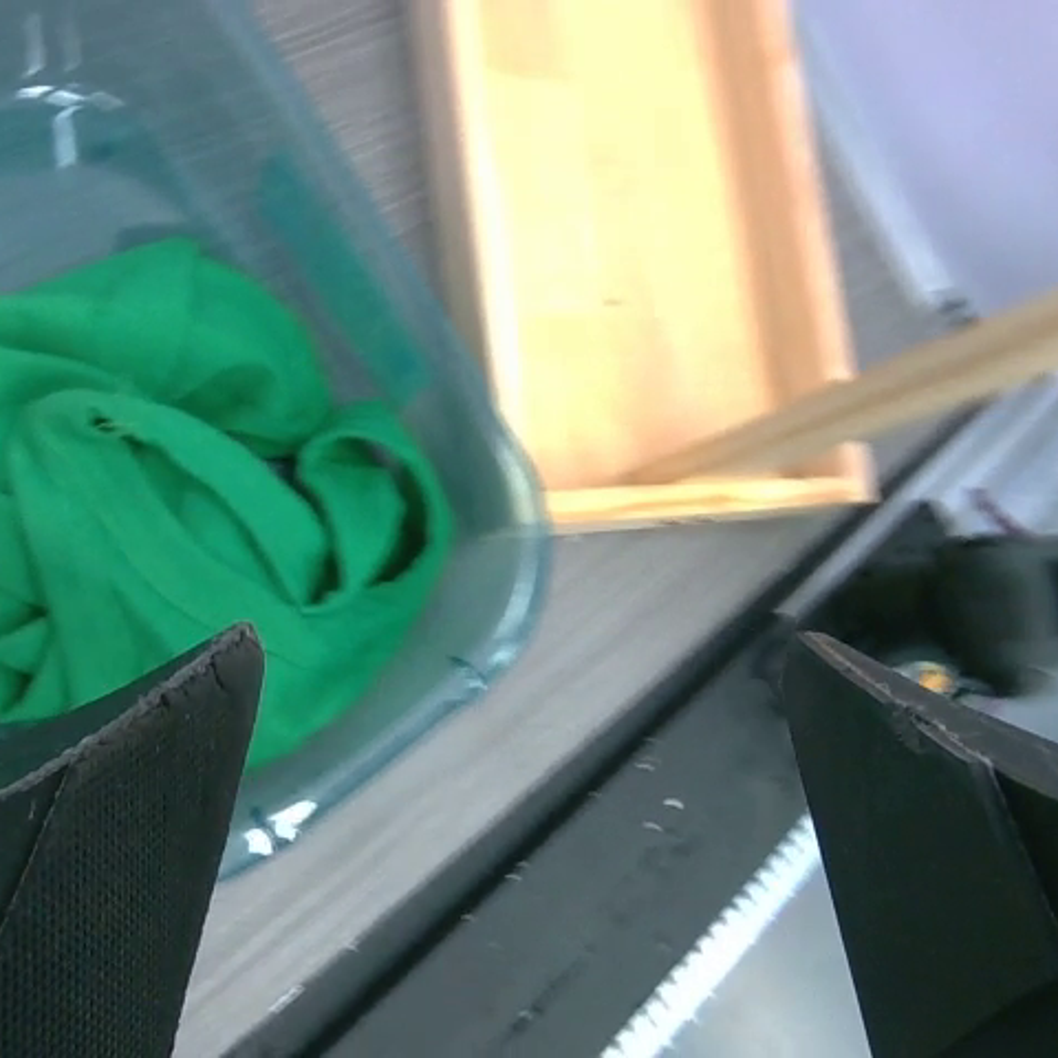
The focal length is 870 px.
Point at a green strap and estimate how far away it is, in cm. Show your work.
Pixel: (120, 441)
Edge pixels: (59, 279), (282, 755)
Apparent span = √((282 − 59)² + (755 − 279)²) = 526 px
True span ≈ 20.3 cm
Distance = focal length × true span ÷ apparent span = 870 × 20.3 ÷ 526 = 33.6 cm
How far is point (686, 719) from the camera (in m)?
0.49
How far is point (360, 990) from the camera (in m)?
0.39
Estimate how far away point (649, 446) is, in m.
0.50
